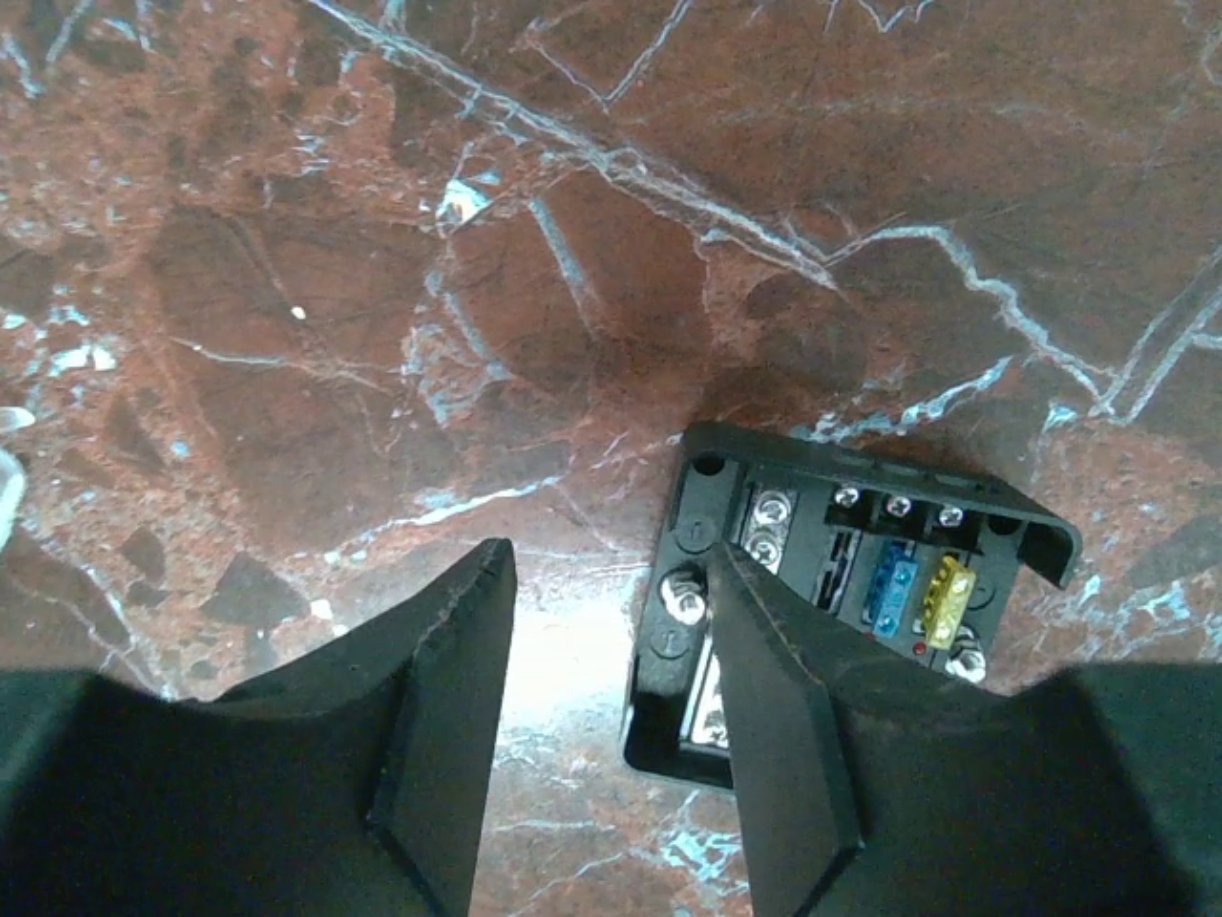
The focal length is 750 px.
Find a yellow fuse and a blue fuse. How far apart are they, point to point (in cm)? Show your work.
Yellow fuse: at (951, 587), depth ≈ 17.1 cm
Blue fuse: at (898, 568), depth ≈ 17.3 cm
Gap in the image plane ≈ 1.3 cm
Depth gap = 17.3 − 17.1 = 0.2 cm
Distance = √(gap in the image plane² + depth gap²) = √(1.3² + 0.2²) = 1.3 cm
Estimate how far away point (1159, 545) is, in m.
0.189
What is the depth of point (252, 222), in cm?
18.5
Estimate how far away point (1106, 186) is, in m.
0.169
